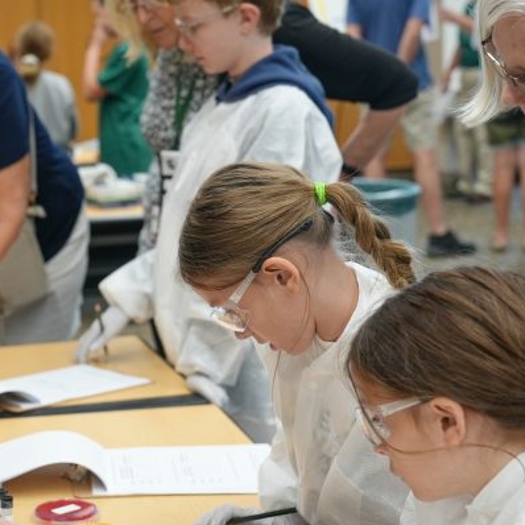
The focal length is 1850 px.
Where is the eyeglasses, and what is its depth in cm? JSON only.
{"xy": [232, 302], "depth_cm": 220.4}
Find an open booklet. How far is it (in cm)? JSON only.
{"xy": [120, 464], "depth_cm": 245.5}
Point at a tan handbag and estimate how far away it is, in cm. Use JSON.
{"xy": [21, 252], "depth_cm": 317.1}
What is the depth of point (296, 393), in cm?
224.5
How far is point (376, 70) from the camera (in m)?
3.308
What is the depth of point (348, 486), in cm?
215.7
